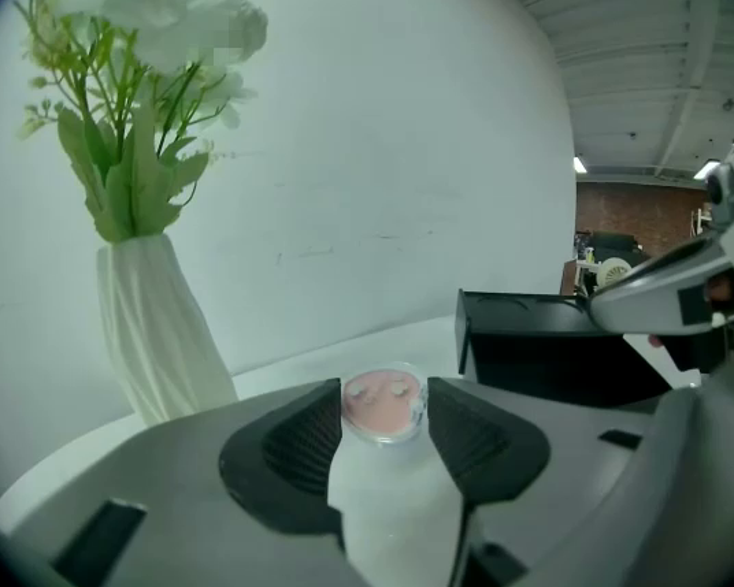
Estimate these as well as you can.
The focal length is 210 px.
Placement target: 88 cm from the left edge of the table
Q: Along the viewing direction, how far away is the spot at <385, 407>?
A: About 117mm.
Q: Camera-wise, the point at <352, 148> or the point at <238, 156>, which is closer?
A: The point at <238, 156>.
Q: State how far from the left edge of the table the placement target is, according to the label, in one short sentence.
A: The placement target is 88 cm from the left edge of the table.
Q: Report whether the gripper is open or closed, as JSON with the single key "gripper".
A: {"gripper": "open"}
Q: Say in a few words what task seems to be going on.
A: Picking up a small round object
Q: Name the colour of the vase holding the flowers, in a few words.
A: White
